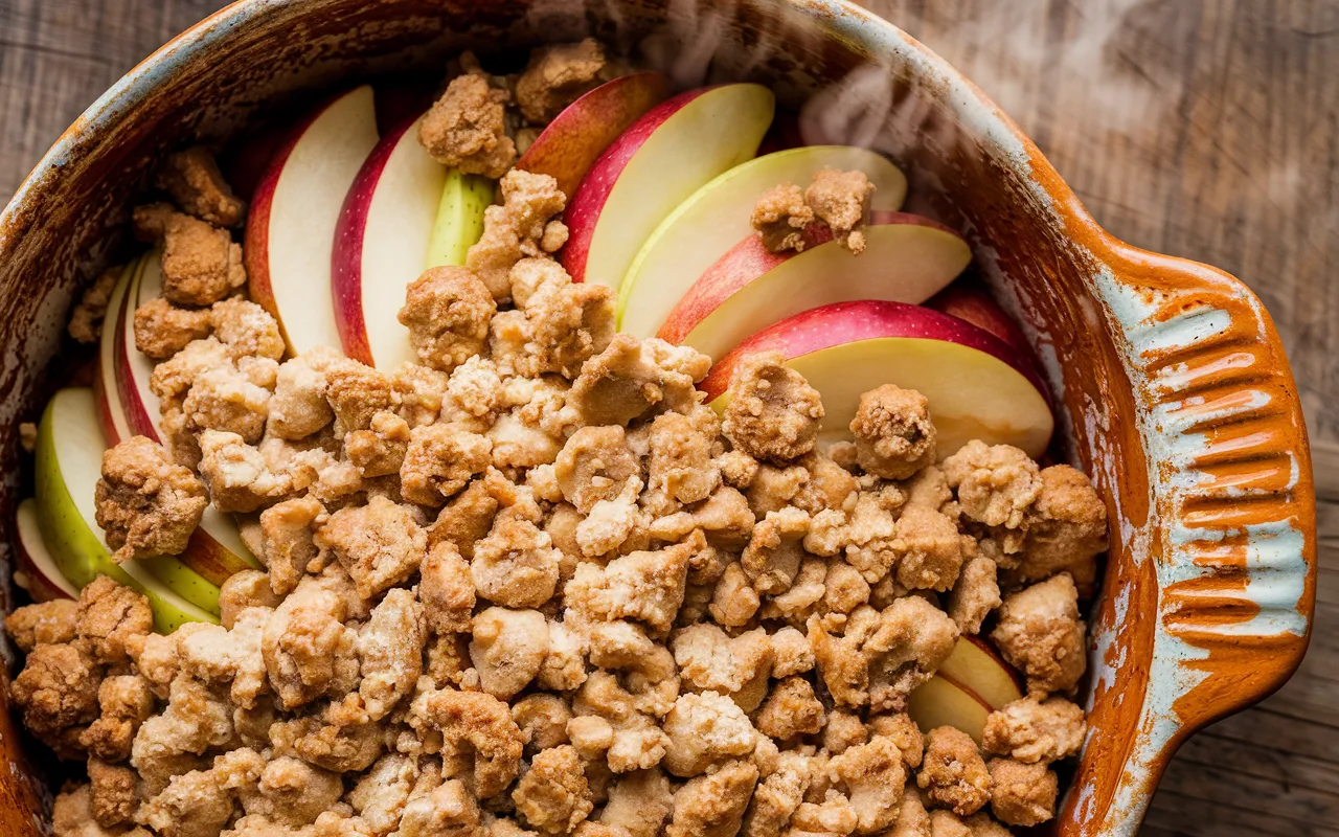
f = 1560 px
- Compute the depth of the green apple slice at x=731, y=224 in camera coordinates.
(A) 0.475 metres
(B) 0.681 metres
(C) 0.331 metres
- (C) 0.331 metres
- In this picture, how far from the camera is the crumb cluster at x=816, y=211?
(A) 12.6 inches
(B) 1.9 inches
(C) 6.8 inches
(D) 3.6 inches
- (A) 12.6 inches
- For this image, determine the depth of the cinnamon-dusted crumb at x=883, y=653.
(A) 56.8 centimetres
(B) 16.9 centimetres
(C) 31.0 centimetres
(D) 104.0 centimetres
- (C) 31.0 centimetres
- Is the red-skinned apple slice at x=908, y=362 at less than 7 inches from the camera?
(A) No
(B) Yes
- (A) No
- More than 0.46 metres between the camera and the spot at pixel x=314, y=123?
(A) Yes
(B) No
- (B) No
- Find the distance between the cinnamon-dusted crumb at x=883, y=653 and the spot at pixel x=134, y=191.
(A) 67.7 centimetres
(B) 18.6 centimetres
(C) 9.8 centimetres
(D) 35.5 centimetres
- (B) 18.6 centimetres
